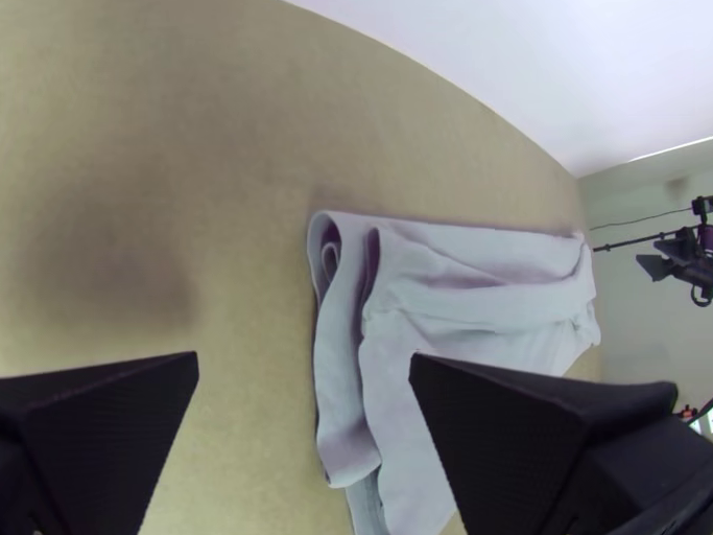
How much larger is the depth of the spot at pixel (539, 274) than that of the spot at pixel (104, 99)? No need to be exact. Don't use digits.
ten inches

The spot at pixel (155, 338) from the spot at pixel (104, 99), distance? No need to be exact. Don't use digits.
four inches

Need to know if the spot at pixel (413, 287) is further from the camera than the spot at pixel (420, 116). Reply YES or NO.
NO

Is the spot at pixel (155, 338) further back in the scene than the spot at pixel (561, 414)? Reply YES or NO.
YES

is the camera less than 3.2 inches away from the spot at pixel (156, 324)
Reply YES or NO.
NO

